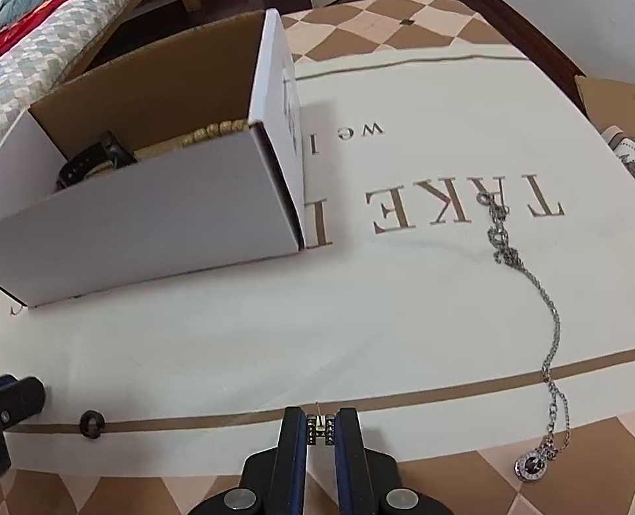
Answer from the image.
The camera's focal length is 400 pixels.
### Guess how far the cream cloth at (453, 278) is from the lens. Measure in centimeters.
The cream cloth at (453, 278) sits about 16.0 centimeters away.

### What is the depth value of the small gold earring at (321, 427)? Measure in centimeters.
It's about 13.2 centimeters away.

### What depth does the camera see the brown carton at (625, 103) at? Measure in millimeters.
I'd say 520 millimeters.

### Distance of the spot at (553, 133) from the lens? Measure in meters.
Close to 0.202 meters.

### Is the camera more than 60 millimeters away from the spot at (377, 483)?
yep

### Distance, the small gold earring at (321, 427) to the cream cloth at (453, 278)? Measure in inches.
Somewhere around 3.2 inches.

